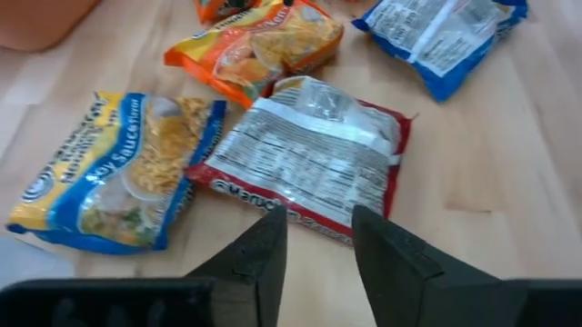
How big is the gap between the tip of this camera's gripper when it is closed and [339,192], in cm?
8.1

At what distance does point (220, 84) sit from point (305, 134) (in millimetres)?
96

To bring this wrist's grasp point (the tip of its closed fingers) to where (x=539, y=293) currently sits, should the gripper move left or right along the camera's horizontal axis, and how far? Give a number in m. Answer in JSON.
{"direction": "right", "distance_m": 0.019}

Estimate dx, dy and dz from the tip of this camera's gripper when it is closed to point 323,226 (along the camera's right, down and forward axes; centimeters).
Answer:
(0.9, 2.1, 8.4)

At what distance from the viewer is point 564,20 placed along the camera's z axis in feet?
0.971

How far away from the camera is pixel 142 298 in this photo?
3.5 centimetres

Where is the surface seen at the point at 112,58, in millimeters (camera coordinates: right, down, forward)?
(-185, -110, 297)

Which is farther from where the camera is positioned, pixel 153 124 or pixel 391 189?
pixel 153 124

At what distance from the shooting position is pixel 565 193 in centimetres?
21.2

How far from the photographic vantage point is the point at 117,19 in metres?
0.325

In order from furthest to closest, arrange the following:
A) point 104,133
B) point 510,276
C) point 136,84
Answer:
point 136,84
point 104,133
point 510,276

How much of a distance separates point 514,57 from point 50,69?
0.454 metres

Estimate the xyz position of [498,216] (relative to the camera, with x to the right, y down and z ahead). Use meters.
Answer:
(0.145, 0.036, 0.206)

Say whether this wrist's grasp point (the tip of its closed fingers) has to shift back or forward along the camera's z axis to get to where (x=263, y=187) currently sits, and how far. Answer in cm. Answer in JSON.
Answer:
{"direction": "forward", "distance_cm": 8.9}

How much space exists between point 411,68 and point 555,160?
0.445ft

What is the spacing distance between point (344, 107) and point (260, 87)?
69mm

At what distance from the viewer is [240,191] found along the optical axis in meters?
0.201

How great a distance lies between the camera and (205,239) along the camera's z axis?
0.208 m

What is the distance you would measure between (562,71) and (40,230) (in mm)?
435

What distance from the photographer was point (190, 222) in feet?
0.702

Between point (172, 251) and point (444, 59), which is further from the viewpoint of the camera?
point (444, 59)

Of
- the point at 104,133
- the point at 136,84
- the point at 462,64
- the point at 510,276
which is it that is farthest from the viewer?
the point at 136,84

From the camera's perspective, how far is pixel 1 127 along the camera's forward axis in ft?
0.859

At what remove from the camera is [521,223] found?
0.667 ft

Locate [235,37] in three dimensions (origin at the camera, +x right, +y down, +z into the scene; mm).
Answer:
(-49, -107, 244)

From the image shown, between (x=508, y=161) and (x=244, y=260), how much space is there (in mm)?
241

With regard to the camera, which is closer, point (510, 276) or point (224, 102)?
point (510, 276)
